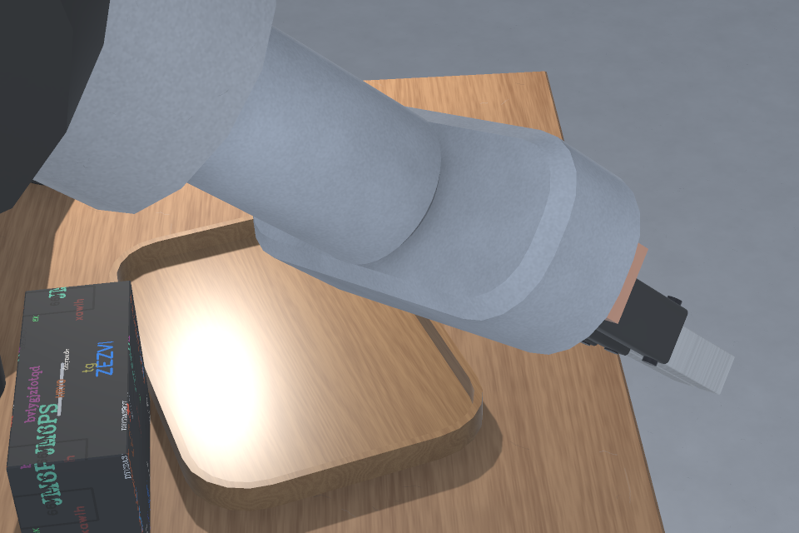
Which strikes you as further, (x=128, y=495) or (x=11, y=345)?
(x=11, y=345)

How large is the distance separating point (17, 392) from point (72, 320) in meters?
0.07

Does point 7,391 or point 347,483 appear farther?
point 7,391

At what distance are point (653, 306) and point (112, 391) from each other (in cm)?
49.9

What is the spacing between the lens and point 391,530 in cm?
92.3

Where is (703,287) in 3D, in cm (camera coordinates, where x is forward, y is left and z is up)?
(212.7, -40.9, -2.9)

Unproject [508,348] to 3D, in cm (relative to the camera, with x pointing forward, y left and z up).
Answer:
(105.9, -7.3, -5.5)

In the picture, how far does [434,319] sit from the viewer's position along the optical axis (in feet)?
1.37

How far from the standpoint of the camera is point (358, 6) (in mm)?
2854

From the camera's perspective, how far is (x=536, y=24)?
9.096 feet

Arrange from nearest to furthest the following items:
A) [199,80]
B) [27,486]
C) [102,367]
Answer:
[199,80]
[27,486]
[102,367]

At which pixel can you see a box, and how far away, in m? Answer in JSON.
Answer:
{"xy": [81, 414], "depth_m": 0.866}

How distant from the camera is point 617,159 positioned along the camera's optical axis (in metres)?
2.40

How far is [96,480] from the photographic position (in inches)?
33.29

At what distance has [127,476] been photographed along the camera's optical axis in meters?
0.85

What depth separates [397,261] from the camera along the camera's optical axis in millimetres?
396

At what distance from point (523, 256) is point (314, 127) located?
57mm

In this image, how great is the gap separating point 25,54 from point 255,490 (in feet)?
2.22
